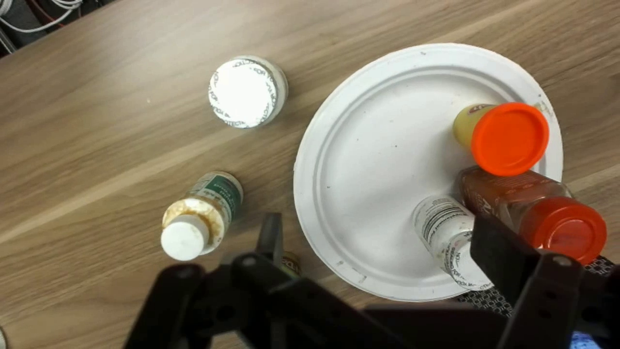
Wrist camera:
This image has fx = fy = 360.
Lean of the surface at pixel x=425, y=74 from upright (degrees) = 42
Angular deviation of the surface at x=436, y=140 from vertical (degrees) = 89
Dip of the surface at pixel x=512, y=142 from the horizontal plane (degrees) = 1
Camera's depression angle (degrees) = 74
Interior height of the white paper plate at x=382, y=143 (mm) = 21
